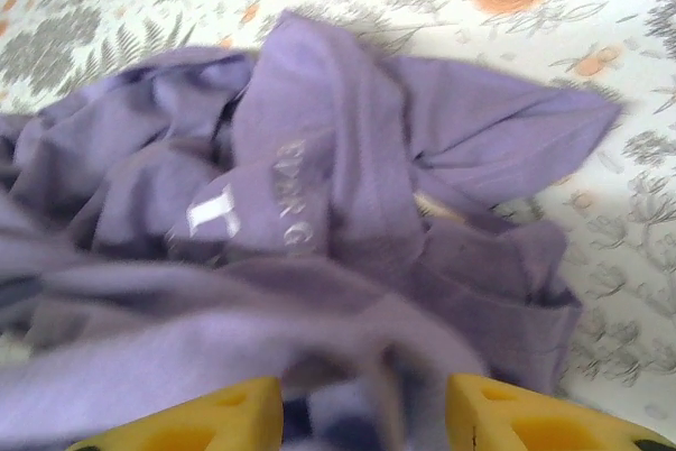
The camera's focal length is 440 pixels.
Prompt: Work out how far the gripper fingertips are from the cloth @ [212, 228]. Answer in centimetres.
Response: approximately 15.5 cm

Prompt: how much to nudge the hand left or right for the flowered table cover @ [618, 27]
Answer in centimetres.
Response: right by 13.8 cm

Prompt: how far forward must the claw go to be level with the flowered table cover @ [618, 27]
Answer in centimetres.
Response: approximately 18.2 cm

Prompt: gripper cam: up or down to line up with the flowered table cover @ [618, 27]?
Response: up

